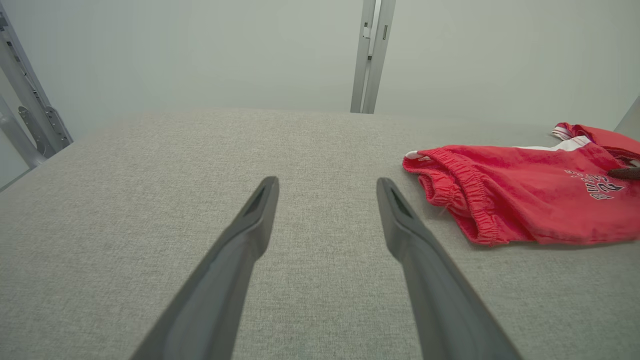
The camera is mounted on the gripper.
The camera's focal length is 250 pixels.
**Question:** Is the point at column 311, row 31 in front of the point at column 361, row 277, as seen from the camera? True or false?
**Answer:** False

**Question:** The point at column 109, row 237 and the point at column 53, row 116: which is further from the camera?
**Answer:** The point at column 53, row 116

**Question:** Tell me whether the point at column 375, row 119 is closer to the camera than the point at column 68, row 260. True or false?
**Answer:** False

**Question:** The point at column 552, row 334 is how far from the camera?
**Answer:** 17.3 centimetres

**Question:** The point at column 53, row 116 is how far from the point at column 375, row 119?
**Answer:** 105.9 centimetres

